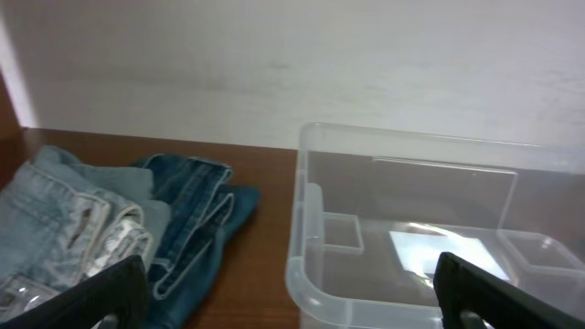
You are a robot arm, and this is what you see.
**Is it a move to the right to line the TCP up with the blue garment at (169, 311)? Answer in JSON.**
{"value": false}

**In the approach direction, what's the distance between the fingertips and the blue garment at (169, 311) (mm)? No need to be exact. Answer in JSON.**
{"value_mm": 101}

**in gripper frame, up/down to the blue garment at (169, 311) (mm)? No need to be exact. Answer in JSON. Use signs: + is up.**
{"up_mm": -151}

